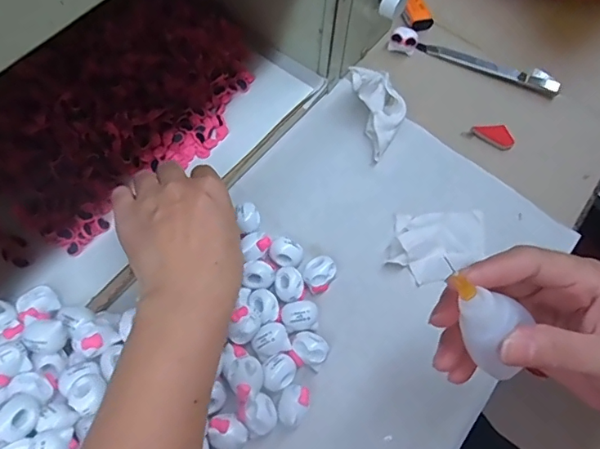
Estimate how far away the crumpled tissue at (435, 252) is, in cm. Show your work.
Endpoints: (386, 250), (485, 250)
Physical size ≈ 7.6 cm
Size in the image = 485 - 386 = 99 px
Focal length ≈ 500 px
Depth = focal length · physical size / size in the image = 500 · 7.6 / 99 = 38.4 cm
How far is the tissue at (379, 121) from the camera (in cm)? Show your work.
Endpoints: (351, 66), (378, 161)
Physical size ≈ 8.3 cm
Size in the image = √((378 - 351)² + (161 - 66)²) = 99 px
Depth = focal length · physical size / size in the image = 500 · 8.3 / 99 = 41.9 cm
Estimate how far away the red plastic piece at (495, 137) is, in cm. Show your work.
Endpoints: (473, 126), (512, 147)
Physical size ≈ 3.8 cm
Size in the image = √((512 - 473)² + (147 - 126)²) = 44 px
Depth = focal length · physical size / size in the image = 500 · 3.8 / 44 = 43.2 cm
